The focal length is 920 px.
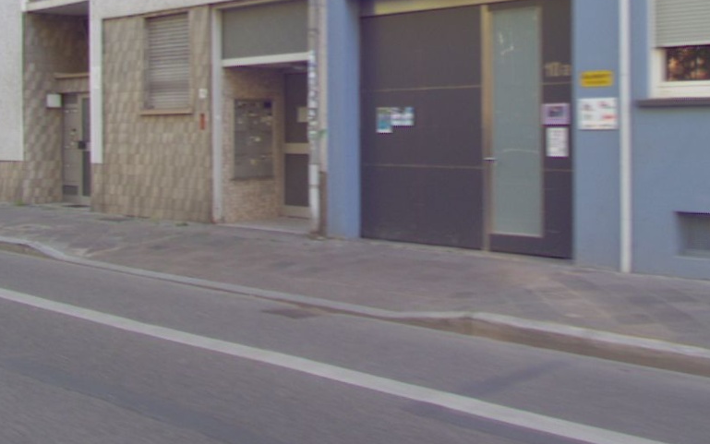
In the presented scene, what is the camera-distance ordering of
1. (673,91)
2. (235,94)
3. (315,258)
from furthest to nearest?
(235,94) → (315,258) → (673,91)

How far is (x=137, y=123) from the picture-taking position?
14.4 meters

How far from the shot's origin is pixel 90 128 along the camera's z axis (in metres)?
16.7

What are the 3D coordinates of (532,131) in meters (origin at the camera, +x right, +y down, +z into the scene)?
(1.93, -0.96, 9.99)

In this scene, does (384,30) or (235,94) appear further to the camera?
(235,94)

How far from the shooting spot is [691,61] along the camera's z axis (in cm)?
858

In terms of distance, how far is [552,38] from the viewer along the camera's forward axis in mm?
9690

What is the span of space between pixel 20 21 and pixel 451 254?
1020 cm

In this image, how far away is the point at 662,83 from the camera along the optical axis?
8736 millimetres

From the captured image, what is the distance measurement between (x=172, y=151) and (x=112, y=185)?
5.39ft

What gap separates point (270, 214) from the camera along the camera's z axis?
14070 mm

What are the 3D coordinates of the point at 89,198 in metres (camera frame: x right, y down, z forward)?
(-5.13, -0.47, 17.87)

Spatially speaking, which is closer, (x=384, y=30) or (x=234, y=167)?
(x=384, y=30)

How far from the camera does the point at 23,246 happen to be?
40.4ft

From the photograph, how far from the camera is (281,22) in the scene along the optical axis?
1228 cm

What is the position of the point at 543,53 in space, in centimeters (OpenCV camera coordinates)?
(203, -177, 980)

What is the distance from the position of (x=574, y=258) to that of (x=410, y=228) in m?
2.20

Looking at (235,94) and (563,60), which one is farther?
(235,94)

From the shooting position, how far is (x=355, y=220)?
11595mm

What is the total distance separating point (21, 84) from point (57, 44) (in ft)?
3.34

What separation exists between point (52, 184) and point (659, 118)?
12.2 meters

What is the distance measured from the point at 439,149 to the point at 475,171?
55cm

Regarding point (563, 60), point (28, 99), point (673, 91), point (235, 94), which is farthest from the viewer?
point (28, 99)
